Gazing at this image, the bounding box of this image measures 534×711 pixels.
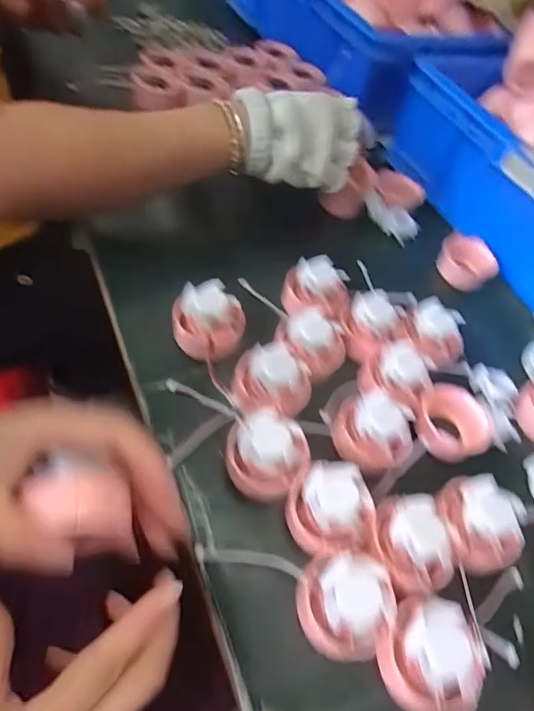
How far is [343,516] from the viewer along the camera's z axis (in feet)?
0.975

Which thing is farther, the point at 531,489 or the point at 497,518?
the point at 531,489

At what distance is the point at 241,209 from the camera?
49.7 cm

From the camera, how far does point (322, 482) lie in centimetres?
30.7

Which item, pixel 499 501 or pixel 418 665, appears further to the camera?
pixel 499 501

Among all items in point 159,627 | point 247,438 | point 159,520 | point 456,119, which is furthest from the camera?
point 456,119

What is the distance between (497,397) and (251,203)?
0.966 feet

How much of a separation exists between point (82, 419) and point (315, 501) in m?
0.149

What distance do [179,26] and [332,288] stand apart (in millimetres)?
516

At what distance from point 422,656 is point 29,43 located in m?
0.730

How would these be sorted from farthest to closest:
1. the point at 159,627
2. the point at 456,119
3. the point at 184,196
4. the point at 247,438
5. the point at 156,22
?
1. the point at 156,22
2. the point at 456,119
3. the point at 184,196
4. the point at 247,438
5. the point at 159,627

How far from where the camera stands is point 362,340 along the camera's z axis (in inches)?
15.94

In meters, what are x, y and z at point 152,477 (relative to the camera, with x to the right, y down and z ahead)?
(-0.059, 0.063, 0.248)

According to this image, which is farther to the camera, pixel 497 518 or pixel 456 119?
pixel 456 119

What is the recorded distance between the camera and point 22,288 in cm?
57.0

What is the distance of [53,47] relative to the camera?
1.837 feet

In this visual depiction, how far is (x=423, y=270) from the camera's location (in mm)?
542

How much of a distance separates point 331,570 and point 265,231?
0.359 meters

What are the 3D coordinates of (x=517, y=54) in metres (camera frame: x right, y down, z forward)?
(0.280, -0.337, 0.540)

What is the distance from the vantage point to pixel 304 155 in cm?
44.2

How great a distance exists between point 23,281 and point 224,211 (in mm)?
260

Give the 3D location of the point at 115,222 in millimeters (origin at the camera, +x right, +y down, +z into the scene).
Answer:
(-139, -122, 443)

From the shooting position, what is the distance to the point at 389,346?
39.1 centimetres
